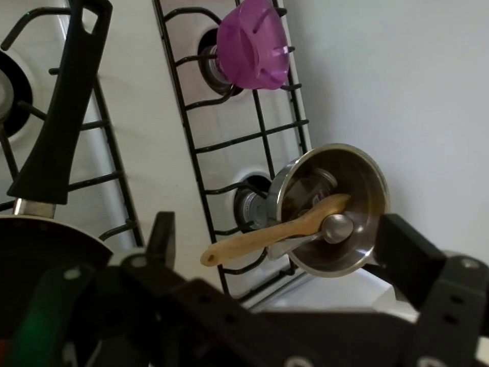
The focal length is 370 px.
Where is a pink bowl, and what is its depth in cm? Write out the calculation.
Pixel: (251, 51)
Opposite edges: (215, 45), (287, 45)
Size in pixels = 287 - 215 = 72 px
Physical size ~ 10.0 cm
Depth = focal length * physical size / size in pixels = 370 * 10.0 / 72 = 51.4 cm
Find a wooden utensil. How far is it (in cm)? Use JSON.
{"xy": [248, 243], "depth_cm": 39.3}
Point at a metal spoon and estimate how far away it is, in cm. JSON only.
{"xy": [337, 228], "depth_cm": 53.4}
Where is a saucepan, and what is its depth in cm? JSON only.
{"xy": [368, 191], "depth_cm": 53.0}
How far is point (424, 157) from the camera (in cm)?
56.4
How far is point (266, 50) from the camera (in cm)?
50.2
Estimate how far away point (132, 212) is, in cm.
45.7
